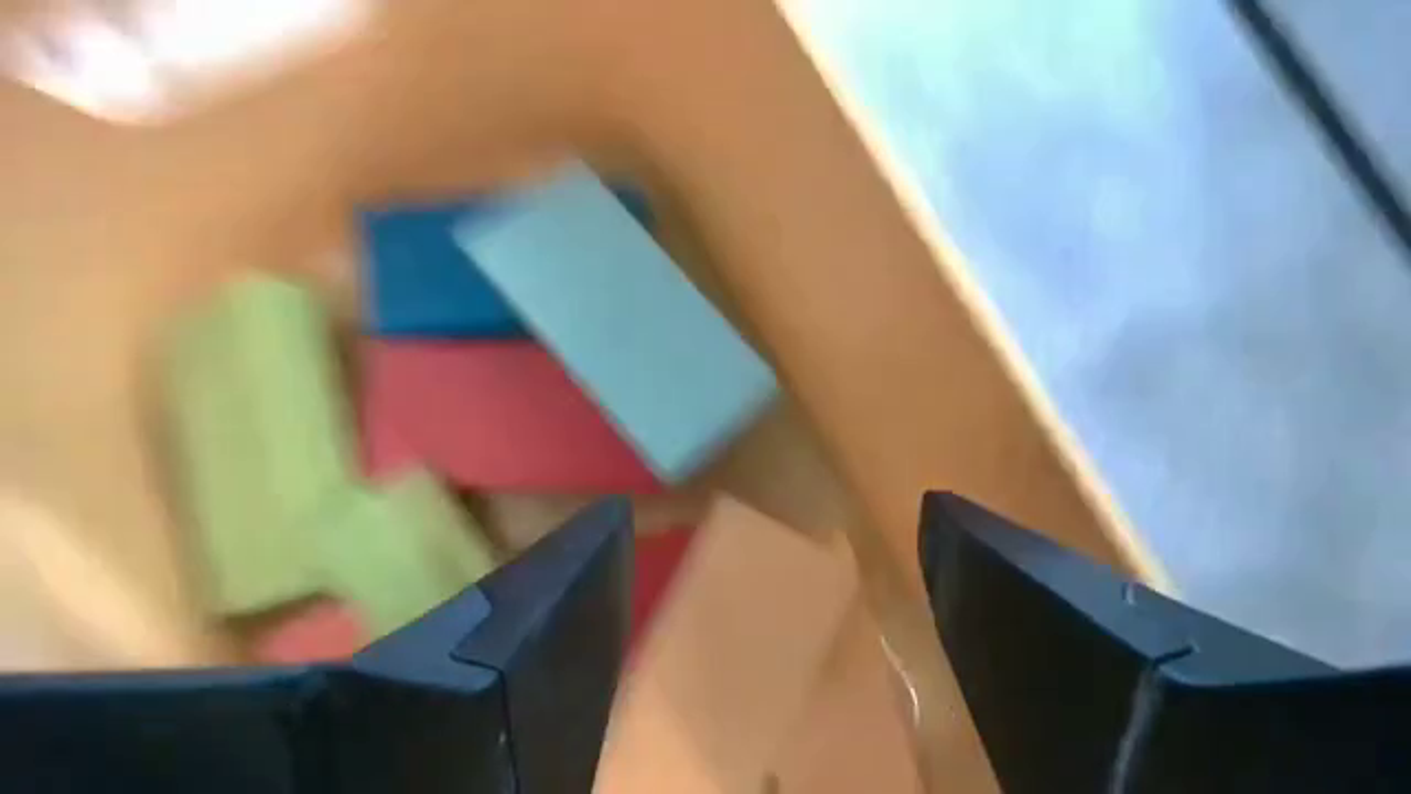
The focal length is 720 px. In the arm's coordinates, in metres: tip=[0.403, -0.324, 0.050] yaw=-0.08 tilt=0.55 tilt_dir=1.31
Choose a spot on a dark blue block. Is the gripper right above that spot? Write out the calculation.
Dark blue block: at (433, 301)
Spot straight below the gripper: (766, 522)
Gap right in the image ≈ -0.061 m
Gap up in the image ≈ 0.040 m
Image right, in the arm's axes = (cos(yaw), sin(yaw)) = (cos(-0.08), sin(-0.08)) = (0.997, -0.080)
Image up, in the arm's axes = (-sin(yaw), cos(yaw)) = (0.080, 0.997)
Move = gap right × image right + gap up × image up = -0.061 × (0.997, -0.080) + 0.040 × (0.080, 0.997) = (-0.058, 0.045) m
New position = tip + move = (0.403, -0.324) + (-0.058, 0.045) = (0.345, -0.279) m
Length of the move = √((-0.058)² + 0.045²) = 0.073 m
Lined up (within 0.02 m)? 0.073 ≥ 0.02, so no
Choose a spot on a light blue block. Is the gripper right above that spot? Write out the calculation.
Light blue block: at (653, 353)
Spot straight below the gripper: (766, 522)
Gap right in the image ≈ -0.020 m
Gap up in the image ≈ 0.028 m
Image right, in the arm's axes = (cos(yaw), sin(yaw)) = (cos(-0.08), sin(-0.08)) = (0.997, -0.080)
Image up, in the arm's axes = (-sin(yaw), cos(yaw)) = (0.080, 0.997)
Move = gap right × image right + gap up × image up = -0.020 × (0.997, -0.080) + 0.028 × (0.080, 0.997) = (-0.018, 0.030) m
New position = tip + move = (0.403, -0.324) + (-0.018, 0.030) = (0.385, -0.294) m
Length of the move = √((-0.018)² + 0.030²) = 0.035 m
Lined up (within 0.02 m)? 0.035 ≥ 0.02, so no
